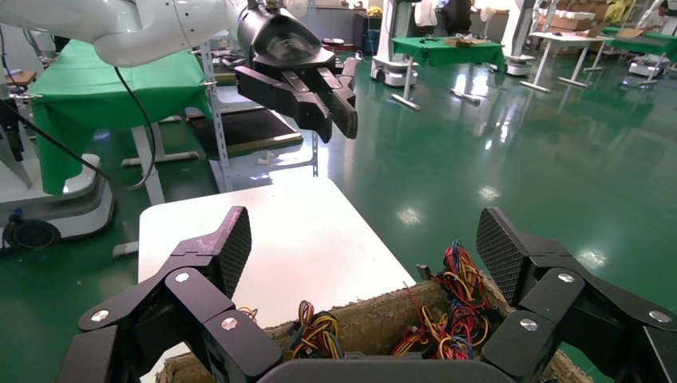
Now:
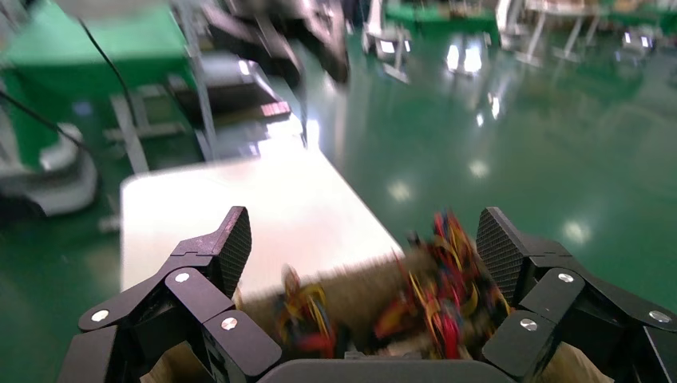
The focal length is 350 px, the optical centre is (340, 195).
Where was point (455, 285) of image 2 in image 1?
[465, 314]
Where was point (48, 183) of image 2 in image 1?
[66, 208]
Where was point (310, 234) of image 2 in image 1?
[321, 261]
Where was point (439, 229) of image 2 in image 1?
[449, 259]
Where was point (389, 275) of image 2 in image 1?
[400, 304]
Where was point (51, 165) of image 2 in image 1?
[69, 189]
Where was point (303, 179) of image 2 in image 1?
[314, 205]
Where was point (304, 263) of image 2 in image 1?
[315, 290]
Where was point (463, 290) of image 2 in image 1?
[473, 319]
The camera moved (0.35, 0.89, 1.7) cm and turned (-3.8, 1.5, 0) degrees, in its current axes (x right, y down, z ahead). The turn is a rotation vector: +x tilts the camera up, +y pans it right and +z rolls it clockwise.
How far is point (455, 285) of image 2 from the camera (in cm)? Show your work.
Same point in image 1: (465, 314)
Lens distortion: small
With the camera's turn undone = (465, 314) rotated by (3.8, -1.5, 0) degrees = (452, 288)
Parallax in x = 452 − 455 = -3 px, too small to triangulate
Estimated depth ≈ 38.2 cm
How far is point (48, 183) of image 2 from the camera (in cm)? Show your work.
Same point in image 1: (66, 208)
Lens distortion: small
With the camera's turn undone = (66, 208) rotated by (3.8, -1.5, 0) degrees = (51, 185)
Parallax in x = 51 − 48 = 3 px, too small to triangulate
Estimated depth ≈ 155.3 cm
